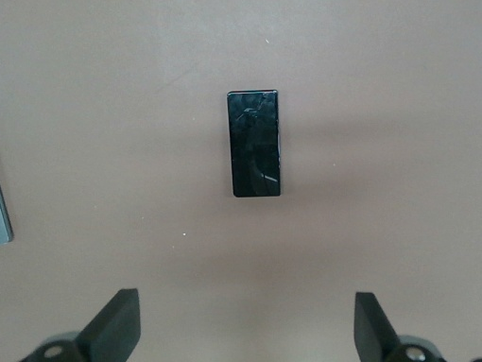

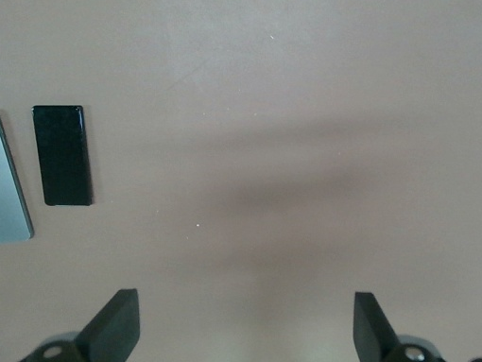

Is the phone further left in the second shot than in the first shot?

Yes.

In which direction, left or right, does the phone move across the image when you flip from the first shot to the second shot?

Left.

